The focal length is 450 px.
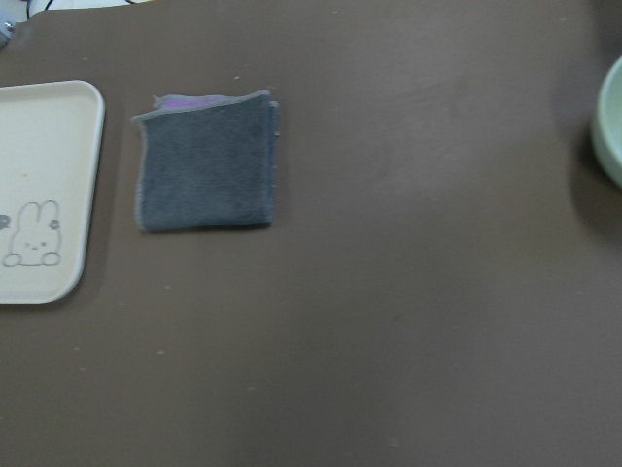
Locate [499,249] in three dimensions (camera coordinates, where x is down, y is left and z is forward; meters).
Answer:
(0.014, -0.149, 0.359)

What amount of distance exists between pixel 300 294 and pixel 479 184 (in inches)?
6.88

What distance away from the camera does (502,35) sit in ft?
1.32

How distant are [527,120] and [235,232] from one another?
10.55 inches

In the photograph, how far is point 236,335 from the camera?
0.38 metres

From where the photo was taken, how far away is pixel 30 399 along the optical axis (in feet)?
1.28

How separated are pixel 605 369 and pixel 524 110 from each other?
214 millimetres

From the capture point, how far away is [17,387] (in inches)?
15.54

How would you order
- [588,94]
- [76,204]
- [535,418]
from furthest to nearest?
[76,204], [588,94], [535,418]

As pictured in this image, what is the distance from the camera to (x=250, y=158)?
402 mm

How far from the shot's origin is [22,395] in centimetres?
39.2

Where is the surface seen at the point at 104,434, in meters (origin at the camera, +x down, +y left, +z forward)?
(0.168, 0.173, 0.373)

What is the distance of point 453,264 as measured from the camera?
36.2 centimetres

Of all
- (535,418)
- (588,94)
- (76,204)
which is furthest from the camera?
(76,204)

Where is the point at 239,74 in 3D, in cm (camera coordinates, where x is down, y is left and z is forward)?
(-15.3, 7.1, 43.7)

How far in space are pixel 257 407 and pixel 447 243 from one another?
0.20 m

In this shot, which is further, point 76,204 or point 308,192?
point 76,204

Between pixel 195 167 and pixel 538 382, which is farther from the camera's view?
pixel 195 167

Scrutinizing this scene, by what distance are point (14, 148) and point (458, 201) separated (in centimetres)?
43.6

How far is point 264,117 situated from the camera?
40.8 centimetres

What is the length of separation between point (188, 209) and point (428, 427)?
0.27 metres

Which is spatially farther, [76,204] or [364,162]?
[76,204]

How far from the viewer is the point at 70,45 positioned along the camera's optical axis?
18.90 inches
